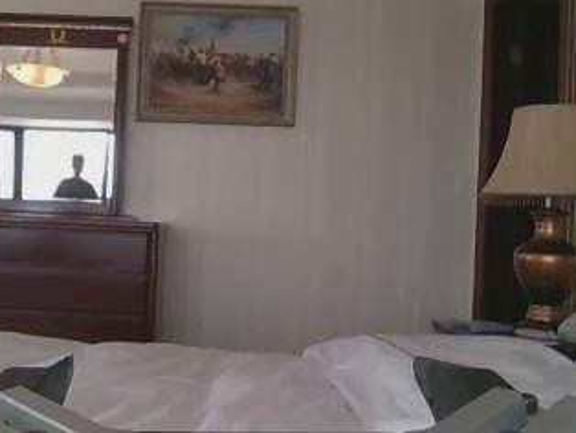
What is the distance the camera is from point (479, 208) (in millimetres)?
3641

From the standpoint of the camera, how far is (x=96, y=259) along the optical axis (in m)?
3.074

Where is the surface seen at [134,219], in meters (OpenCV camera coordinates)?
(-0.731, 0.014, 3.358)

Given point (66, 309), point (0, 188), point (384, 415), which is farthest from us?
point (0, 188)

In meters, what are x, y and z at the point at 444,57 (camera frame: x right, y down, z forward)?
(0.785, -0.806, 3.731)

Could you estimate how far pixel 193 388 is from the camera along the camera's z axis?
1230mm

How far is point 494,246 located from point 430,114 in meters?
0.729

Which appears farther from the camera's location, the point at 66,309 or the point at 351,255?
the point at 351,255

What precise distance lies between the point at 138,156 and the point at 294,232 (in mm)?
874

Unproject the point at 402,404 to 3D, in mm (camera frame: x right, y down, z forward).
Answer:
(164, 274, 1072)

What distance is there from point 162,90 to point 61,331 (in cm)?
130.1

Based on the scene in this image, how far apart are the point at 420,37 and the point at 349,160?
0.725 metres

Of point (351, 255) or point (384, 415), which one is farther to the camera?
point (351, 255)

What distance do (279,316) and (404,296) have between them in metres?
0.636

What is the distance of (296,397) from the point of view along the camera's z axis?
3.835ft

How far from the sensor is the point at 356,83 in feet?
12.098

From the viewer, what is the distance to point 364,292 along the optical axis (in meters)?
3.688

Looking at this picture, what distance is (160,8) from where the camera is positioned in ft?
11.734

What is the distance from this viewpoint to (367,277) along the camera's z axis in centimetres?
369.0

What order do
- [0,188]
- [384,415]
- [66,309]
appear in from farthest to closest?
[0,188] → [66,309] → [384,415]

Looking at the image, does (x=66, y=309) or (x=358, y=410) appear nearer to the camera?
(x=358, y=410)

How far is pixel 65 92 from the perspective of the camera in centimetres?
349.3

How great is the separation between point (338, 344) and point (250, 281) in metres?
2.084
